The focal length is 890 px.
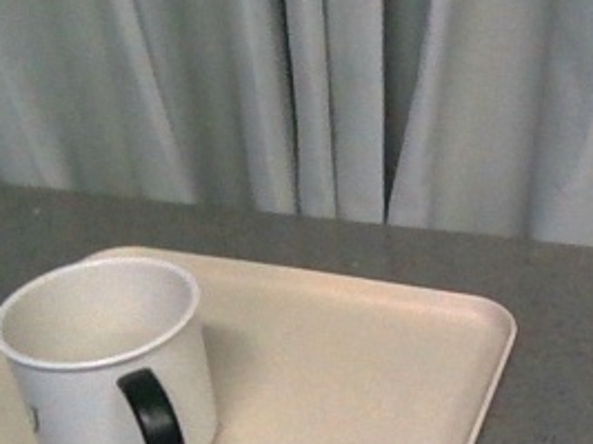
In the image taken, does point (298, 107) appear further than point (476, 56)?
Yes

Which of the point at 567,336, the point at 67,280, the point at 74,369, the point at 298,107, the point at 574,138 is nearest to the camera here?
the point at 74,369

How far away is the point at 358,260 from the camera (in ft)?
2.105

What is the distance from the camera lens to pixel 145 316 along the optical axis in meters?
0.479

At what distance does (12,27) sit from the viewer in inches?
28.91

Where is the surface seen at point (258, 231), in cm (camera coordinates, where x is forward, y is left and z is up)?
(70.2, 2.7, -0.9)

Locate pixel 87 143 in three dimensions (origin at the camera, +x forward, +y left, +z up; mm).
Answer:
(782, 170, 63)

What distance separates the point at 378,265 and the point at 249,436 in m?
0.199

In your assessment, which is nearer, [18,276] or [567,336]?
[567,336]

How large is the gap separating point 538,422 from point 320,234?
27.4 centimetres

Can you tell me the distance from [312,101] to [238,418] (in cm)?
25.2

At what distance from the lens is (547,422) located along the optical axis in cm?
45.6

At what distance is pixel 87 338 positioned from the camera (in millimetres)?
479

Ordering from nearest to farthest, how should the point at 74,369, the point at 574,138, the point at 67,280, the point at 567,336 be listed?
the point at 74,369, the point at 67,280, the point at 567,336, the point at 574,138

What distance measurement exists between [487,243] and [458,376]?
172mm

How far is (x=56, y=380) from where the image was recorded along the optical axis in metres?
0.405

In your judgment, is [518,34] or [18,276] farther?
[18,276]

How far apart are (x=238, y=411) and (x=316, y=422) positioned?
0.149ft

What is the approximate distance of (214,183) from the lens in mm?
745

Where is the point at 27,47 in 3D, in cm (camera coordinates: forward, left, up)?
(74.6, 20.5, 13.4)

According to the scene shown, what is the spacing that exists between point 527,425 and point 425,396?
0.203 ft

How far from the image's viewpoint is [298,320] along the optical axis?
575mm

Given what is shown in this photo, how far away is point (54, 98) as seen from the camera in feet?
2.523
